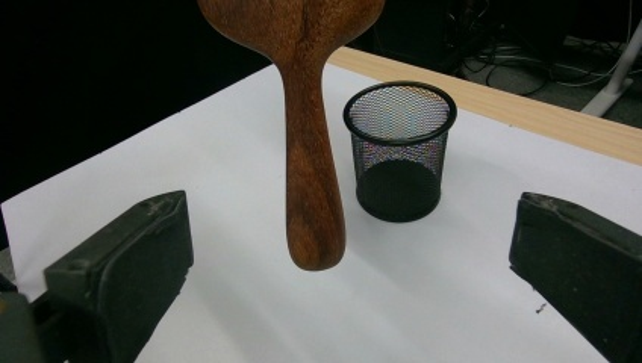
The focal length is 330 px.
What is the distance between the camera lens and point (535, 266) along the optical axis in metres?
0.08

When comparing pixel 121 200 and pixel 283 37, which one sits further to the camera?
pixel 121 200

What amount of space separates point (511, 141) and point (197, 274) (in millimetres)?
353

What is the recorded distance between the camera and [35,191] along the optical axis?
42.6 cm

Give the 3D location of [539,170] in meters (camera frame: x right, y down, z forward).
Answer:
(0.219, -0.012, 0.324)

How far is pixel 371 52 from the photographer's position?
1635 millimetres

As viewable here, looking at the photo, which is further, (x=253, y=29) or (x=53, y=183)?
(x=53, y=183)

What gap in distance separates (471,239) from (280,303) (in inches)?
6.70

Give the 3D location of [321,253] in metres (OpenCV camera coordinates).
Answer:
(0.001, 0.035, 0.161)

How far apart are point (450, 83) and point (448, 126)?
0.30 metres

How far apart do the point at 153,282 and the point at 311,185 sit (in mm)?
90

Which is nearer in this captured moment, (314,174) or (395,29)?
(314,174)

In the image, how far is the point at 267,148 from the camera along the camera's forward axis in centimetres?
41.8

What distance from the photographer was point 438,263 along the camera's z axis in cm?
27.1

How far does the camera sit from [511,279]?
9.94 inches

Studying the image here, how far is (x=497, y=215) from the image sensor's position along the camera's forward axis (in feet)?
0.97

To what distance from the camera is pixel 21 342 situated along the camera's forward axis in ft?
0.14
